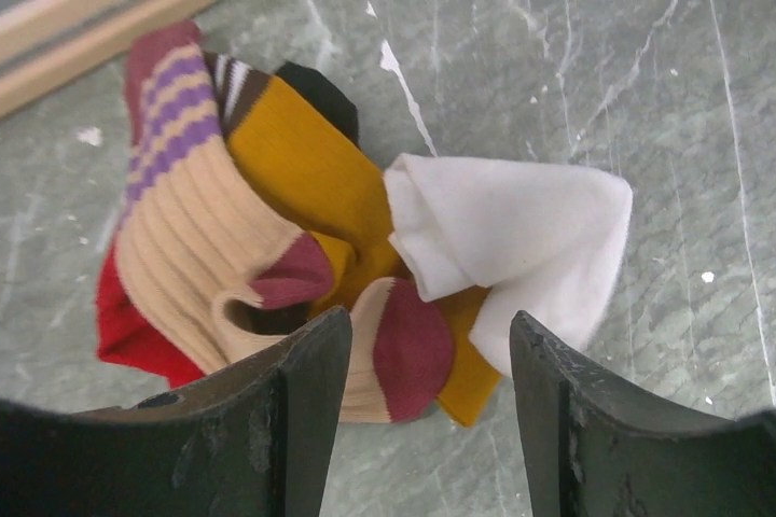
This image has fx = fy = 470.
Question: Shove the loose white sock at (521, 231) away from the heaped socks at (317, 206): does it go left or right in this picture?
Answer: right

Question: Seen from the camera, would moving rightward make the gripper's sideways miss of the heaped socks at (317, 206) worse?
Answer: yes

Question: For someone standing in front of the camera and facing it, is the loose white sock at (521, 231) to their right or left?
Answer: left

